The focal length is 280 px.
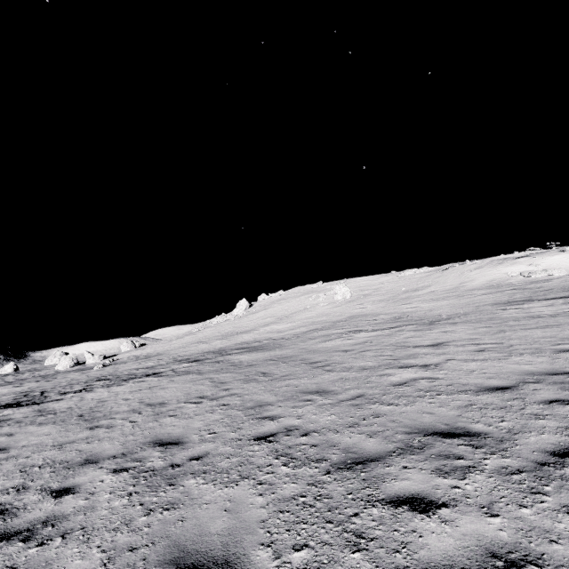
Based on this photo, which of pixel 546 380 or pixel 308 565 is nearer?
pixel 308 565

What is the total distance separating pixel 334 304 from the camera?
40.6 meters

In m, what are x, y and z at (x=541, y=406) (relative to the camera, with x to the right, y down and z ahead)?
(4.76, 2.26, 5.27)

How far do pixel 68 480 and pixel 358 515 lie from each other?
18.2 ft

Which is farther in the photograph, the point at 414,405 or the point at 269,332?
the point at 269,332

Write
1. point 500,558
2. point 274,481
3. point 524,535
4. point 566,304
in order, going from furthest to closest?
point 566,304, point 274,481, point 524,535, point 500,558

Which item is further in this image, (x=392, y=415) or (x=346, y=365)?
(x=346, y=365)

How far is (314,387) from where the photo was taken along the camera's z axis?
29.6 feet

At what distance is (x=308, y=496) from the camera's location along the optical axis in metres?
3.83

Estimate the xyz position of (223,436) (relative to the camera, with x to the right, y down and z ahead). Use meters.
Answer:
(-1.35, 3.39, 6.32)

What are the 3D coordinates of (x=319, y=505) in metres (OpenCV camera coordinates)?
(0.45, 2.82, 3.62)

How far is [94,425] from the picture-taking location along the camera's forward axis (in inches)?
348

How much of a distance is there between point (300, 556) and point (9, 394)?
30081mm

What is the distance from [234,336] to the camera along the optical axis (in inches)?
1416

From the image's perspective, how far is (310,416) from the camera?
665 cm

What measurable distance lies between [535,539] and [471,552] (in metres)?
0.63

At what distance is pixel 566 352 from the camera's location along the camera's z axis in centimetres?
816

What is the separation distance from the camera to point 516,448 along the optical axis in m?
4.14

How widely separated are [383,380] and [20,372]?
6333cm

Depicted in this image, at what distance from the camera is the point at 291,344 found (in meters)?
19.6

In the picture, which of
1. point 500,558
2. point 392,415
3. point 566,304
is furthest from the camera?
point 566,304

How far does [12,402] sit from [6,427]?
29.1 ft

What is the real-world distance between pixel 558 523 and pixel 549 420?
261cm
